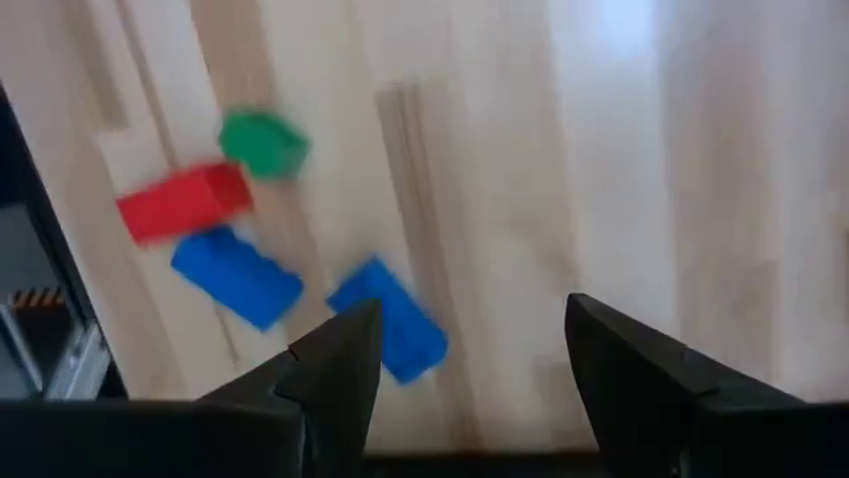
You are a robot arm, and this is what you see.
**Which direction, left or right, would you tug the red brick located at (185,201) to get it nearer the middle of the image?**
right

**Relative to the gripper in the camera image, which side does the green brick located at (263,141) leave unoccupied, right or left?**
right

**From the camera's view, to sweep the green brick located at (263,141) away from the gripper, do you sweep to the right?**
no

